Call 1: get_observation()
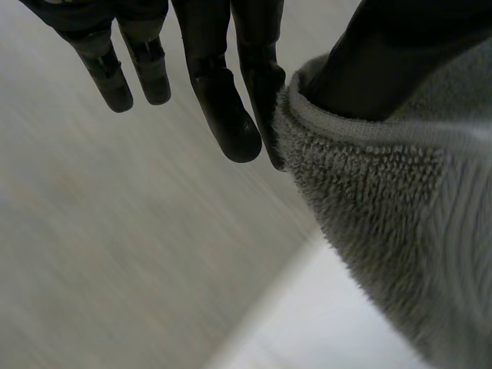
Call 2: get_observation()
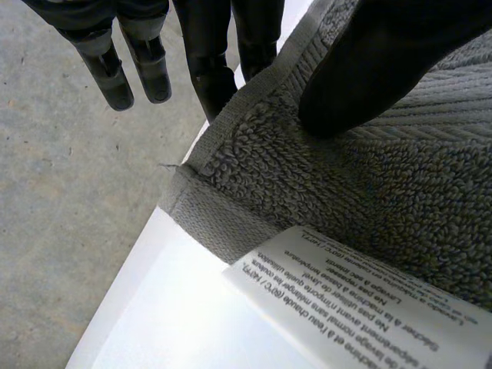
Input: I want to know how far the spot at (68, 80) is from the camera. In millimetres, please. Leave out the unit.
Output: 435
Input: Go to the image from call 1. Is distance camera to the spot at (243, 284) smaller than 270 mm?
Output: no
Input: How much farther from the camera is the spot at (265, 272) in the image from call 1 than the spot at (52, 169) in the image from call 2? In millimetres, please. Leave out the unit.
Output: 159
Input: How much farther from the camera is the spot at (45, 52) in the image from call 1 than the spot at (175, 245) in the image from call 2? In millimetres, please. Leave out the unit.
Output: 171
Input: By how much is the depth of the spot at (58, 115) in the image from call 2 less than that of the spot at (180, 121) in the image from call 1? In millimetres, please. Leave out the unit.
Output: 131
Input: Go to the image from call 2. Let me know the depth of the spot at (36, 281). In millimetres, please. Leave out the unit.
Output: 429
